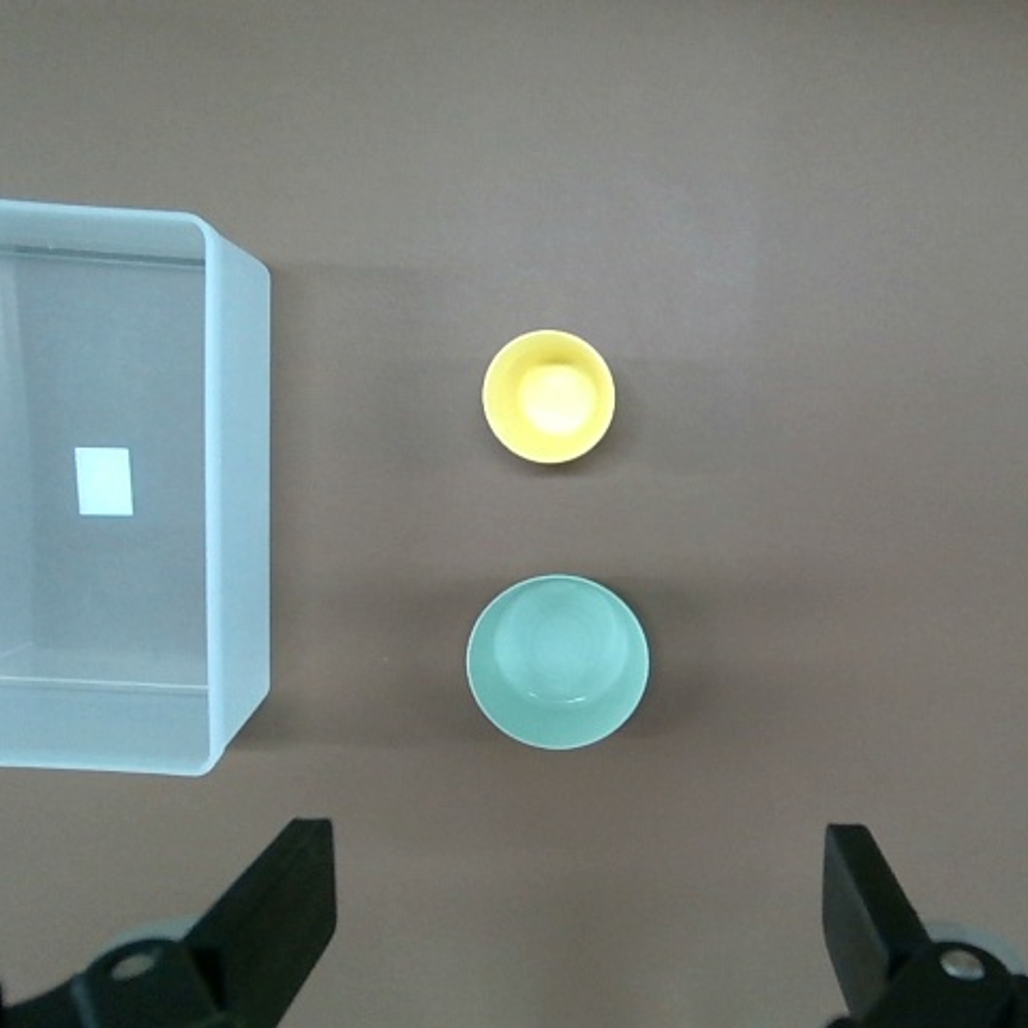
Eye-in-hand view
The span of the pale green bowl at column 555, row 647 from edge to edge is 0.12 meters.
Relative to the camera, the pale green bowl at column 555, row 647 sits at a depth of 0.59 meters.
